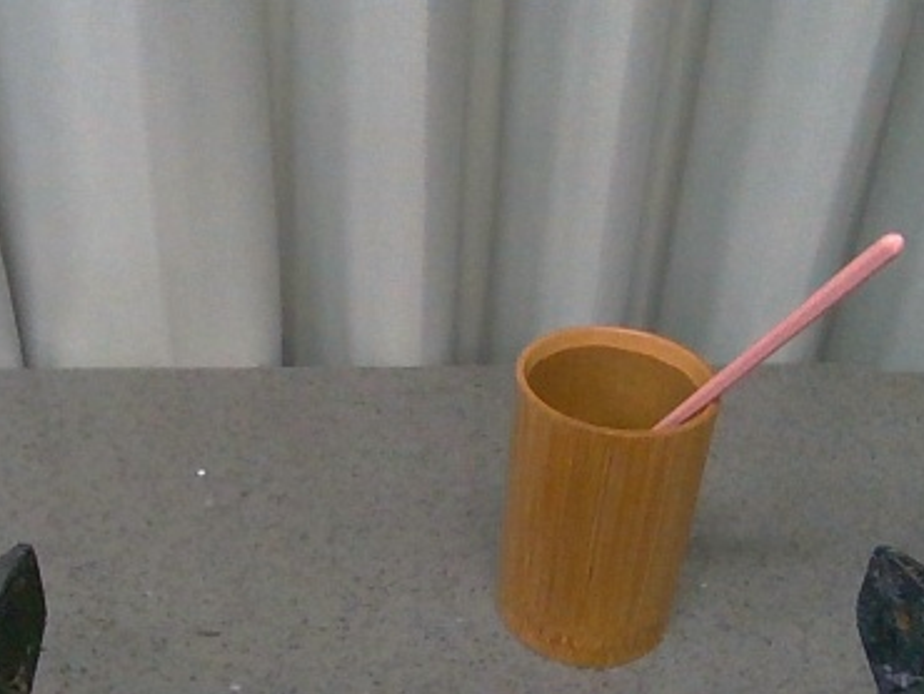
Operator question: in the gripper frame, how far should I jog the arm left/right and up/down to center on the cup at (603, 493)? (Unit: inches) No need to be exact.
4 inches to the right and 7 inches down.
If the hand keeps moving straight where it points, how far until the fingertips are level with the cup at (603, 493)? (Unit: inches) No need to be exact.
9 inches.
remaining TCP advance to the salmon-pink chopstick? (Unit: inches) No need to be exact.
9 inches.
